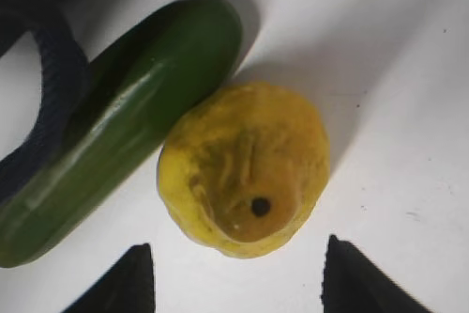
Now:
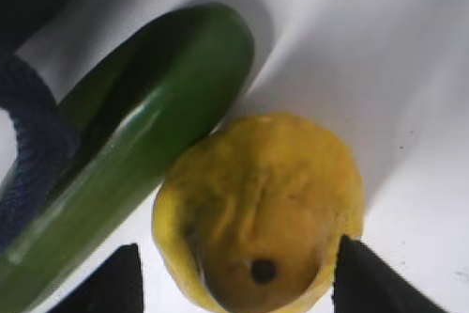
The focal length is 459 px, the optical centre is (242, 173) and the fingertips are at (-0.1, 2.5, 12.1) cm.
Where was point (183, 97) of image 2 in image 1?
[183, 68]
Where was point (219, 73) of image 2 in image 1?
[213, 48]
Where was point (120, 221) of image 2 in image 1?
[127, 174]
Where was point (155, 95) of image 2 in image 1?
[159, 66]
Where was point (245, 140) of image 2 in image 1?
[234, 106]
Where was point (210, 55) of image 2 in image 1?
[206, 33]
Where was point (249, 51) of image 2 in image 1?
[238, 34]
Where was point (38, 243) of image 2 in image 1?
[54, 191]
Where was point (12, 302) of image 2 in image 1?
[22, 248]
